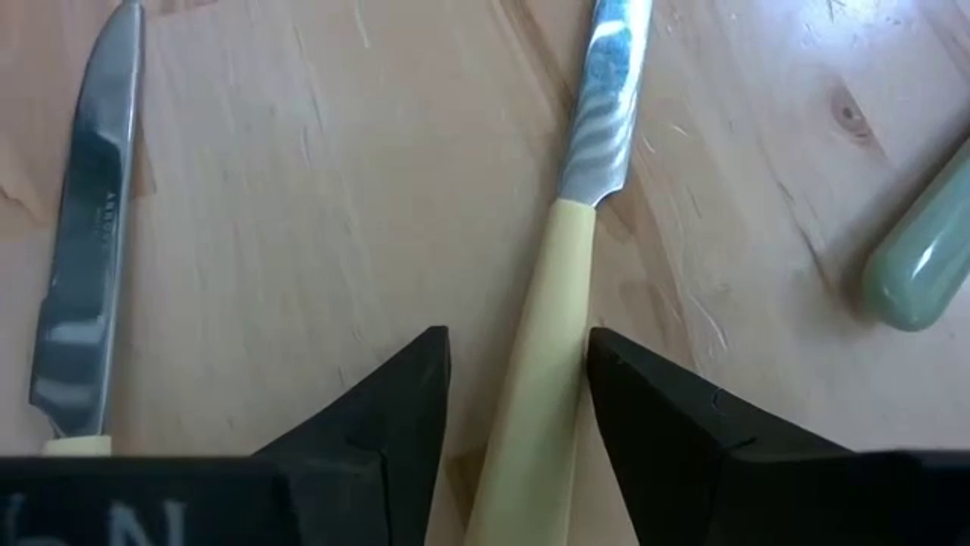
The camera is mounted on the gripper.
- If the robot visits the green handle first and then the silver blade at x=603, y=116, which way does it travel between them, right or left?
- left
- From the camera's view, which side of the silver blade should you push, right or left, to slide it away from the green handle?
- right
